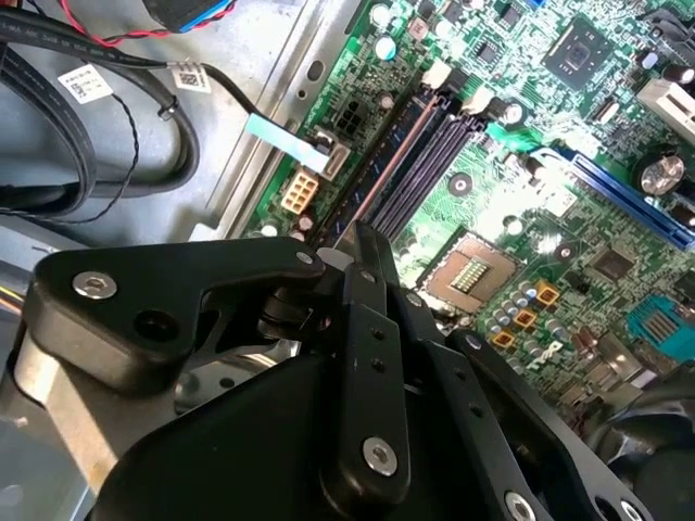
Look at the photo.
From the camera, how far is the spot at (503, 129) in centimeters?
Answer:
19.8 cm
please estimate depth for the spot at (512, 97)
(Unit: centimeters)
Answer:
19.1 cm
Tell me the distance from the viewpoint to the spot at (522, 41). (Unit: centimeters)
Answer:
18.0 cm
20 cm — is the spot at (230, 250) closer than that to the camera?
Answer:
yes
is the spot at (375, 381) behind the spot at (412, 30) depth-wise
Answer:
no
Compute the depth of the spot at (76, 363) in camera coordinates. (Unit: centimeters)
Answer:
6.4 cm
